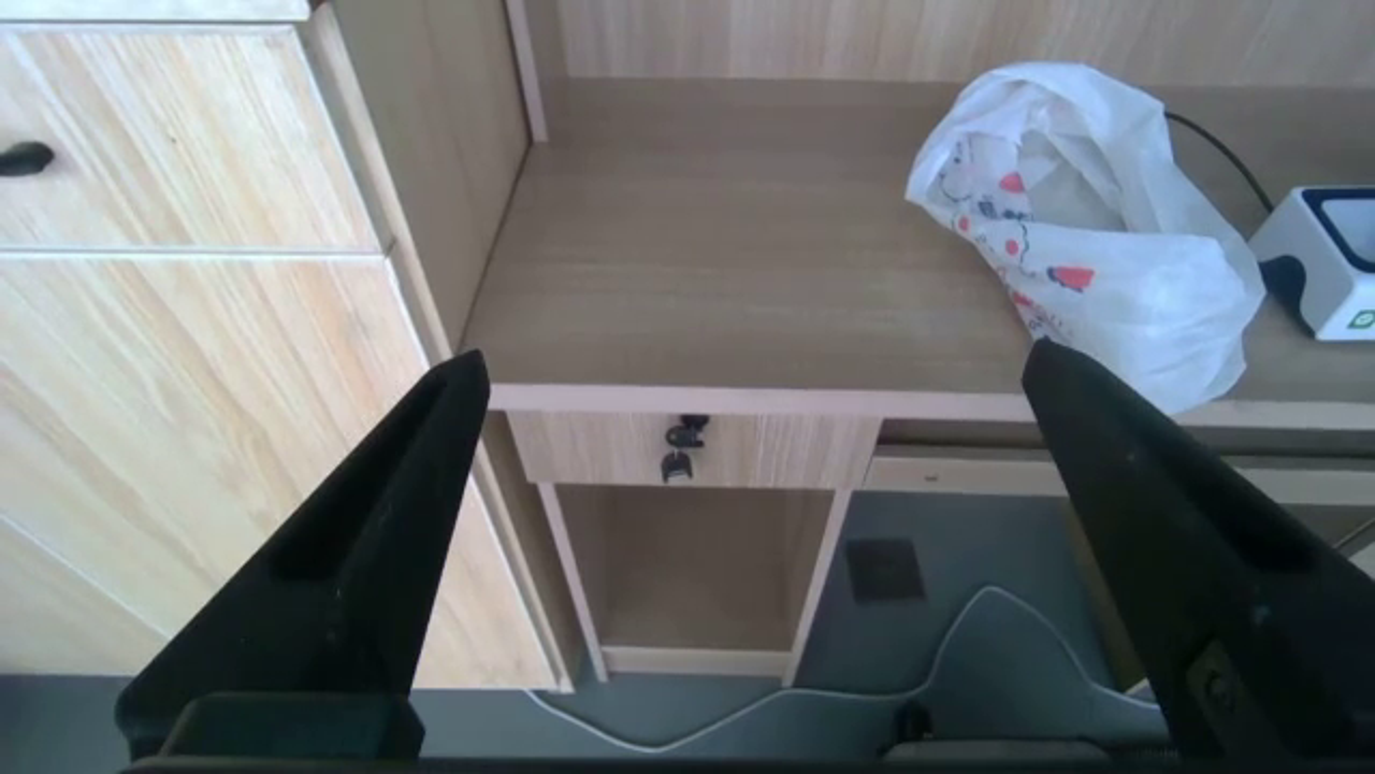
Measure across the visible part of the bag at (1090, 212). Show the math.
Physical size ≈ 31.3 cm
Opposite edges: (973, 84), (1240, 376)
Size in the image = sqrt((1240 - 973)^2 + (376 - 84)^2) = 396 px
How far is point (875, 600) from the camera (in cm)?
112.7
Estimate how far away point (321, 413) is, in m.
0.527
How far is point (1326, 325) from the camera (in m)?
0.521
